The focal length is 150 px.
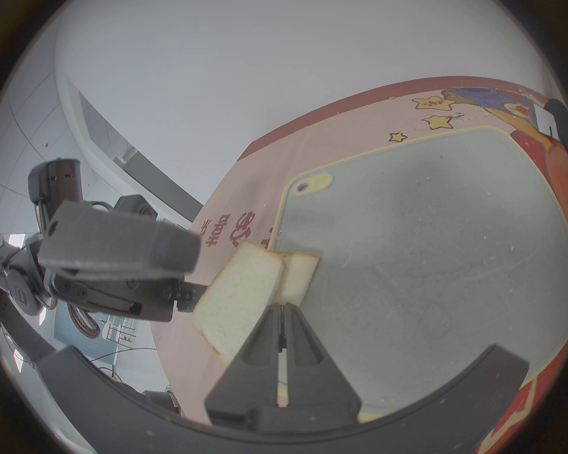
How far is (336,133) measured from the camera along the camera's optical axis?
0.199 metres

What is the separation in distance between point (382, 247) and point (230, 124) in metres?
0.572

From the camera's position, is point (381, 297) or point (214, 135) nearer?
point (381, 297)

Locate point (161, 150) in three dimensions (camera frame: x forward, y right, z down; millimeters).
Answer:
(669, -691, -439)

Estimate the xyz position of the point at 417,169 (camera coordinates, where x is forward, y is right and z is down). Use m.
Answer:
(0.092, 0.106, -0.046)

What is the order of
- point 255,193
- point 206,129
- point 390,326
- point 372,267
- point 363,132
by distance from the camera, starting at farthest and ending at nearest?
point 206,129, point 255,193, point 363,132, point 372,267, point 390,326

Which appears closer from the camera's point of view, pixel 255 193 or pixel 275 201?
pixel 275 201

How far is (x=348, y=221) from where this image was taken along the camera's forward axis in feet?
0.353

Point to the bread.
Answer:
(239, 298)

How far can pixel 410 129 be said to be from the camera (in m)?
0.118

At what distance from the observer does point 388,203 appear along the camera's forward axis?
0.311 ft

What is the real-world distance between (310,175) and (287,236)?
0.079 metres

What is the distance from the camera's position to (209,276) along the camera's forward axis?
0.180 metres

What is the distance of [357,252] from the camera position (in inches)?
3.59

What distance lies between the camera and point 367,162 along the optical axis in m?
0.128

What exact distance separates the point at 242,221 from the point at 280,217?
0.070 m

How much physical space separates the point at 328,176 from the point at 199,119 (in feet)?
1.936

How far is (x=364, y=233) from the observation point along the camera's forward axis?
95 millimetres
